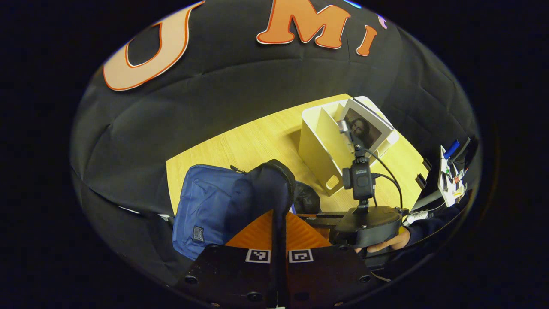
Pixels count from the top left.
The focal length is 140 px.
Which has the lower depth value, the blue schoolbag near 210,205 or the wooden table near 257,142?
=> blue schoolbag
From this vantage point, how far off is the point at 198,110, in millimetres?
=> 394
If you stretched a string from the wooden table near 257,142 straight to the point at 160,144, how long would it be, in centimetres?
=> 40.8
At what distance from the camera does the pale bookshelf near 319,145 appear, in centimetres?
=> 34.0
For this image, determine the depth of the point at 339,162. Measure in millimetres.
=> 420
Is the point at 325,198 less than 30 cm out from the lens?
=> no
